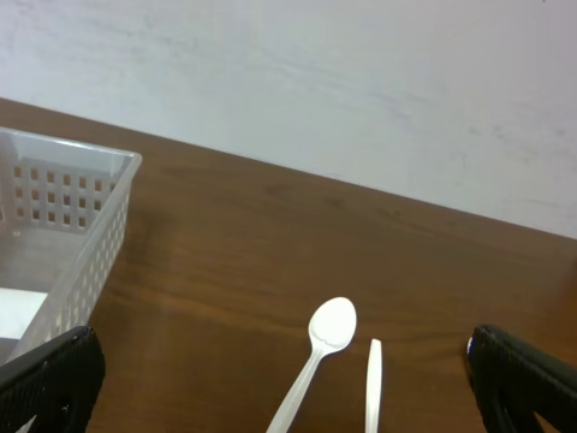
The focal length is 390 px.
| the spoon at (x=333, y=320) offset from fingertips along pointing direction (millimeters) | 202 |
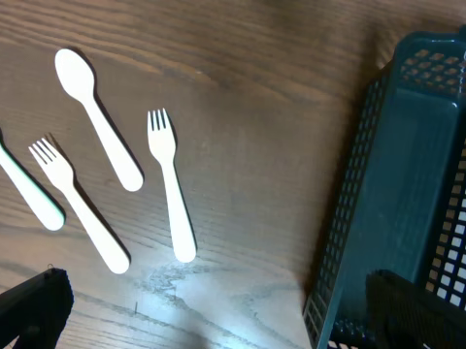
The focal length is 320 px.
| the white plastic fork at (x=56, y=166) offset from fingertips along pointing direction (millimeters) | 228 |
